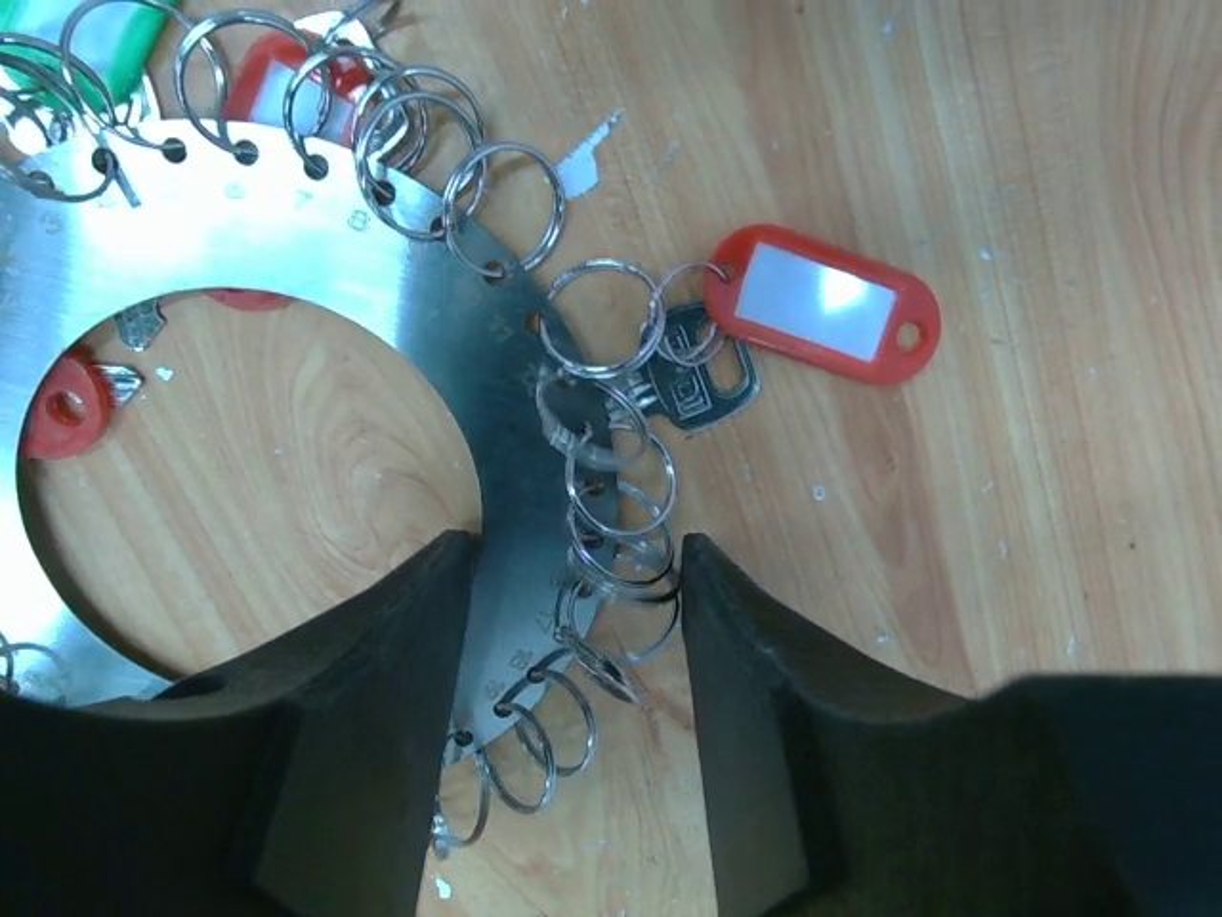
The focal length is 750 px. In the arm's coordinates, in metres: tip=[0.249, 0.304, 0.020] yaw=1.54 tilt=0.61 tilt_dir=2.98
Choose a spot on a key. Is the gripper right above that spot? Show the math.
Key: at (142, 319)
Going straight down, the gripper lands at: (572, 546)
Offset right in the image: about -0.078 m
Offset up in the image: about 0.047 m
Image right, in the arm's axes = (cos(yaw), sin(yaw)) = (cos(1.54), sin(1.54)) = (0.031, 1.000)
Image up, in the arm's axes = (-sin(yaw), cos(yaw)) = (-1.000, 0.031)
Move = offset right * image right + offset up * image up = -0.078 * (0.031, 1.000) + 0.047 * (-1.000, 0.031) = (-0.049, -0.077) m
Target = tip + move = (0.249, 0.304) + (-0.049, -0.077) = (0.200, 0.227) m
Length of the move = sqrt((-0.049)^2 + (-0.077)^2) = 0.091 m
Lined up (within 0.02 m)? 0.091 >= 0.02, so no
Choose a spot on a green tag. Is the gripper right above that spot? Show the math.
Green tag: at (117, 33)
Going straight down, the gripper lands at: (572, 546)
Offset right in the image: about -0.074 m
Offset up in the image: about 0.093 m
Image right, in the arm's axes = (cos(yaw), sin(yaw)) = (cos(1.54), sin(1.54)) = (0.031, 1.000)
Image up, in the arm's axes = (-sin(yaw), cos(yaw)) = (-1.000, 0.031)
Move = offset right * image right + offset up * image up = -0.074 * (0.031, 1.000) + 0.093 * (-1.000, 0.031) = (-0.095, -0.071) m
Target = tip + move = (0.249, 0.304) + (-0.095, -0.071) = (0.154, 0.233) m
Length of the move = sqrt((-0.095)^2 + (-0.071)^2) = 0.119 m
Lined up (within 0.02 m)? 0.119 >= 0.02, so no
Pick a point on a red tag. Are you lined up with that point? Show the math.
Red tag: at (846, 314)
Going straight down, the gripper lands at: (572, 546)
Offset right in the image: about 0.052 m
Offset up in the image: about 0.048 m
Image right, in the arm's axes = (cos(yaw), sin(yaw)) = (cos(1.54), sin(1.54)) = (0.031, 1.000)
Image up, in the arm's axes = (-sin(yaw), cos(yaw)) = (-1.000, 0.031)
Move = offset right * image right + offset up * image up = 0.052 * (0.031, 1.000) + 0.048 * (-1.000, 0.031) = (-0.046, 0.053) m
Target = tip + move = (0.249, 0.304) + (-0.046, 0.053) = (0.203, 0.357) m
Length of the move = sqrt((-0.046)^2 + 0.053^2) = 0.070 m
Lined up (within 0.02 m)? 0.070 >= 0.02, so no
